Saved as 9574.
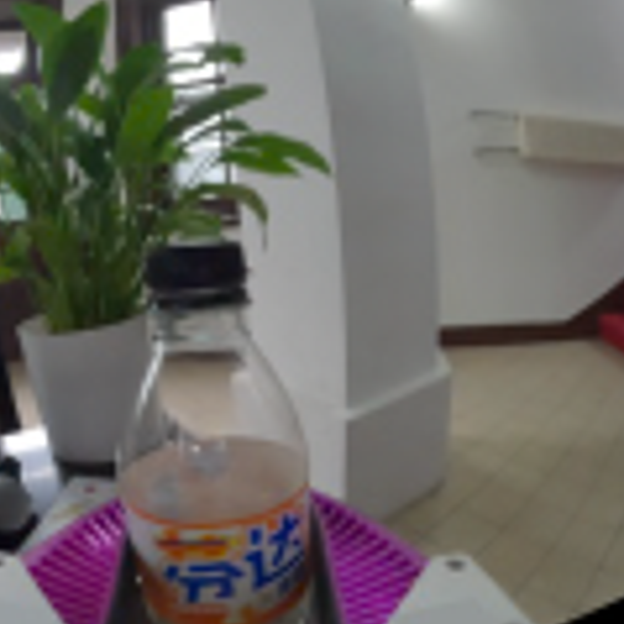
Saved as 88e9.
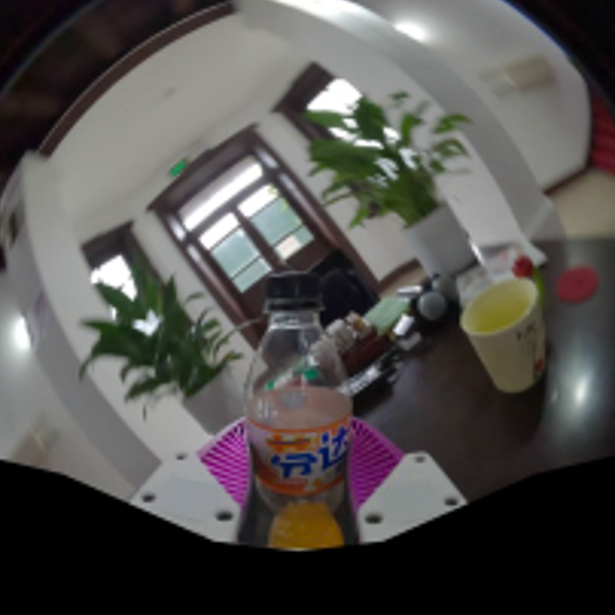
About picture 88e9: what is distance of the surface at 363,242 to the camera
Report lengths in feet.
The camera is 11.9 ft from the surface at 363,242.
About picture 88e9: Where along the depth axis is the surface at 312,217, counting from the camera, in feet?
Somewhere near 12.2 ft.
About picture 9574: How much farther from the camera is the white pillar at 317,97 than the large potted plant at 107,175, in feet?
Close to 1.9 ft.
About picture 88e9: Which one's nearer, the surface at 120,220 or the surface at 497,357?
Closer: the surface at 497,357
